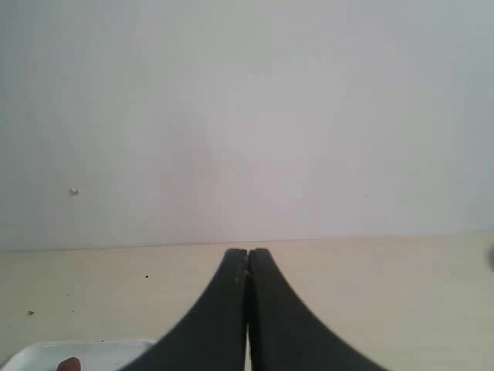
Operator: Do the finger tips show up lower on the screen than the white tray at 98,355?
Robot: no
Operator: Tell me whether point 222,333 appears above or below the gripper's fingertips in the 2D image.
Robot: below
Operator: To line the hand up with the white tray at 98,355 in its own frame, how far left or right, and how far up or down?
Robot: 0.176 m left and 0.296 m down
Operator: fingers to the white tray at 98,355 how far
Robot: 0.430 m
